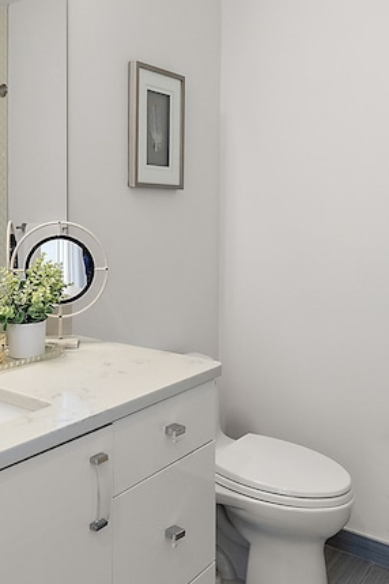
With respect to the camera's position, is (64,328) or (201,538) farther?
(64,328)

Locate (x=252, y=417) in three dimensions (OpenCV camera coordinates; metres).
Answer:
(0.23, 0.49, 2.59)

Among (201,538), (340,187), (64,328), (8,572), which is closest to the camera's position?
(8,572)

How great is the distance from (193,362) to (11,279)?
51cm

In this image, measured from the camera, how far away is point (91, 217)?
6.42 ft

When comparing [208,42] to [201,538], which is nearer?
[201,538]

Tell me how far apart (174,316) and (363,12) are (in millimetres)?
1279

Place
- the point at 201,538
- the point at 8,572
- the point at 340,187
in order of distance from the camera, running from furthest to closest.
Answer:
1. the point at 340,187
2. the point at 201,538
3. the point at 8,572

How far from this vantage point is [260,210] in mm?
2465

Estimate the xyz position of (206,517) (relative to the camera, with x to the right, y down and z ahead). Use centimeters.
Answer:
(3, 52, 156)

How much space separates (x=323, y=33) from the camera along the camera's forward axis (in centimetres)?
223

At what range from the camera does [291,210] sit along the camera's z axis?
7.83 ft

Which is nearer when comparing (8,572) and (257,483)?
(8,572)

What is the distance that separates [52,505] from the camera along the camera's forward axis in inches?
44.0

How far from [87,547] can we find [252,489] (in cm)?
81

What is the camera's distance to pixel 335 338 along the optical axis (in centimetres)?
235

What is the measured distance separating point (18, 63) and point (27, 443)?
1.10 meters

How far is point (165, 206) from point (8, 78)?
777 millimetres

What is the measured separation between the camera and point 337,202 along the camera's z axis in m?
2.28

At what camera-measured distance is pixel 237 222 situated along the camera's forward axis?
2.53m

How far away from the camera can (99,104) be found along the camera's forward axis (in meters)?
1.95

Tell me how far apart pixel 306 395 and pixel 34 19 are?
1621 mm

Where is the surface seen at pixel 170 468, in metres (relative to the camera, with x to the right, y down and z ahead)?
(-0.05, 0.38, 1.42)
